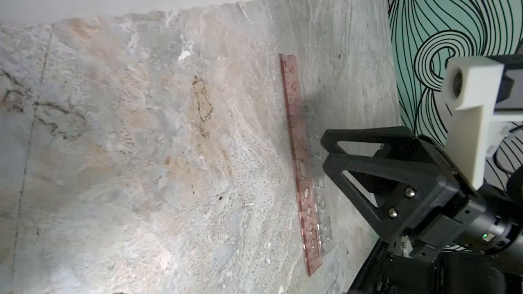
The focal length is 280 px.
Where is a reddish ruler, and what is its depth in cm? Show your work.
Location: (295, 110)
Edges: (288, 55), (315, 270)
Apparent span = sqrt((315 - 288)^2 + (270 - 55)^2) = 217 px
Real span ≈ 21.0 cm
Depth = focal length * real span / apparent span = 280 * 21.0 / 217 = 27.1 cm
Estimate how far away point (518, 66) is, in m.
0.182
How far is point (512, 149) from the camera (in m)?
0.546
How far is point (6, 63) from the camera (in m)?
0.116
